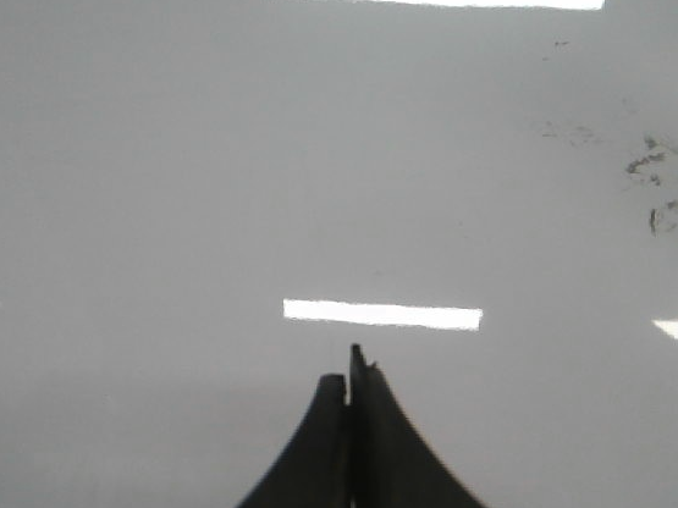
Operator: Where along the depth axis is point (353,265), counting from the camera?
Robot: ~34.5 cm
Operator: Check whether the distance from the camera to point (10,62) is below 17 cm.
Robot: No
Operator: If you stretched a string from point (639,406) straight to point (10,62), how long would it be?
Robot: ~40.9 cm
Operator: Find the real distance, not the image one, between point (522,489) and point (578,84).
Robot: ~23.7 cm
